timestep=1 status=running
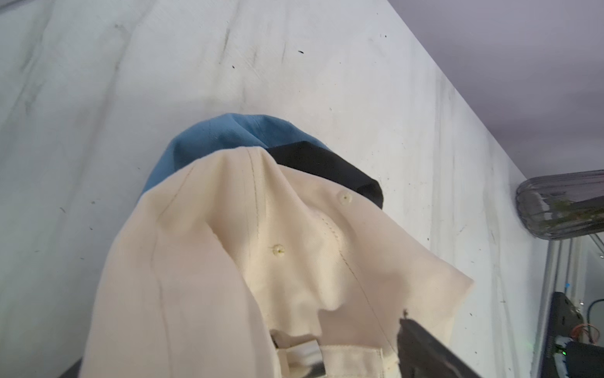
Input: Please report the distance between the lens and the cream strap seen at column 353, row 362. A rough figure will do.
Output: 0.16 metres.
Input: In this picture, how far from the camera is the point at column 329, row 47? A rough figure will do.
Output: 0.37 metres.
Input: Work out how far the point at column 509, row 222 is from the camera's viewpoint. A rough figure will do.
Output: 0.48 metres.
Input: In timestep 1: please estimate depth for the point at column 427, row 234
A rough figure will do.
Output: 0.38 metres.
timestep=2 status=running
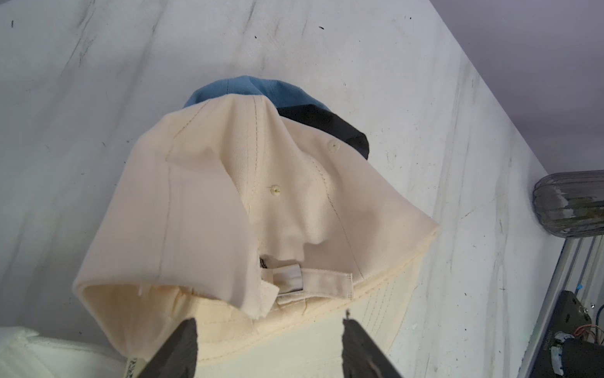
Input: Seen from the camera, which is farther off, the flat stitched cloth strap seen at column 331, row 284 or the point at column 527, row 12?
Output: The point at column 527, row 12.
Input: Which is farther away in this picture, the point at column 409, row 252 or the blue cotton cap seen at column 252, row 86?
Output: The blue cotton cap seen at column 252, row 86.
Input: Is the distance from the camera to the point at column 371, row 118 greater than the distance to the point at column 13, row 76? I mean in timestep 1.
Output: Yes.
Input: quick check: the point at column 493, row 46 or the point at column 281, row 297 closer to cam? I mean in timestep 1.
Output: The point at column 281, row 297.
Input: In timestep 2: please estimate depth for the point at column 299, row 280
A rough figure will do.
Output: 0.19 metres.
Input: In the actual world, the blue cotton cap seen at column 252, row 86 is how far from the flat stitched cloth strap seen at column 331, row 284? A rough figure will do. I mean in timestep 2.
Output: 0.18 metres.
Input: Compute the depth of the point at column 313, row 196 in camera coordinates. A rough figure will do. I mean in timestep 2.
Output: 0.19 metres.
